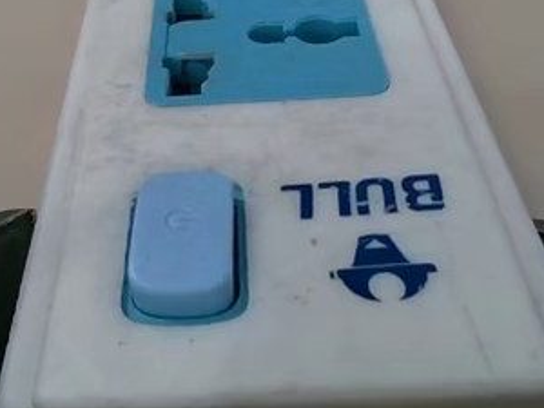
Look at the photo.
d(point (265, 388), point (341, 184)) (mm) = 26
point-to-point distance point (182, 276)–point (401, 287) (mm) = 22
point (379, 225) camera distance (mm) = 78
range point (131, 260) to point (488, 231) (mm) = 37
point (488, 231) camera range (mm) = 78
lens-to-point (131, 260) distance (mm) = 72
